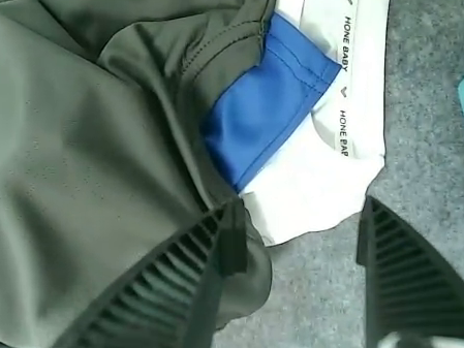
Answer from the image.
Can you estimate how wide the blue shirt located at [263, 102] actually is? 0.042 m
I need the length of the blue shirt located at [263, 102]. 0.080 m
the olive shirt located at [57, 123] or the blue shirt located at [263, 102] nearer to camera The olive shirt
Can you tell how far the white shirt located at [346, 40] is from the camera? 0.243 m
